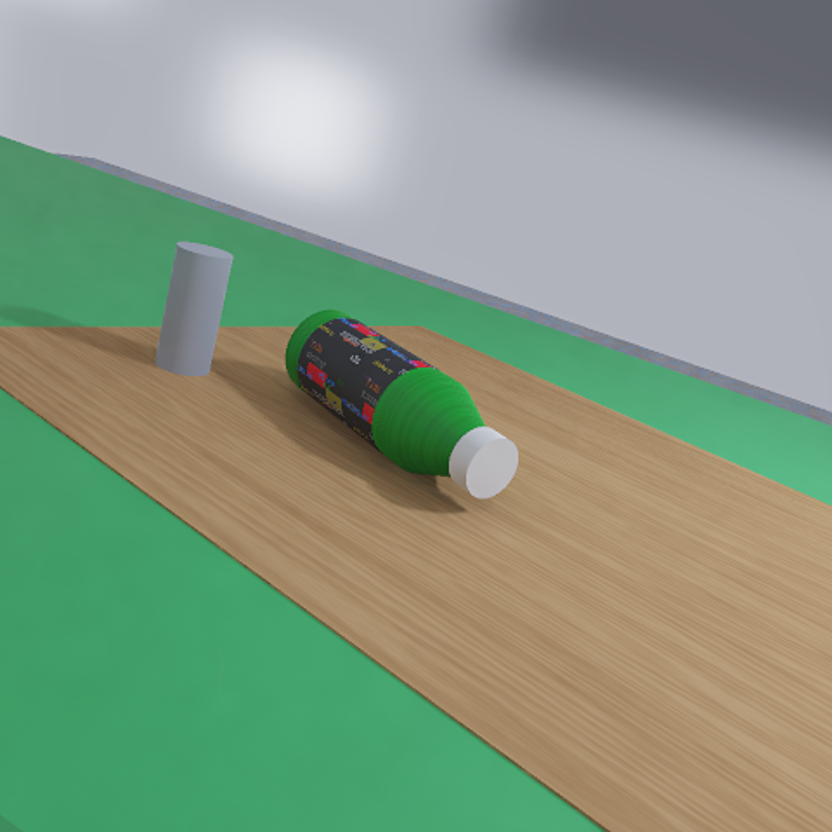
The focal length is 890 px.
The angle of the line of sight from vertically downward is 73°.
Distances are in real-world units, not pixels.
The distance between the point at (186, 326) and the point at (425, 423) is 153 mm.
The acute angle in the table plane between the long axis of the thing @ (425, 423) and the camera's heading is 40°.
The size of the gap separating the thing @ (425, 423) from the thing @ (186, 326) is 39 mm.
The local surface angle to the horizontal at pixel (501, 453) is 90°.
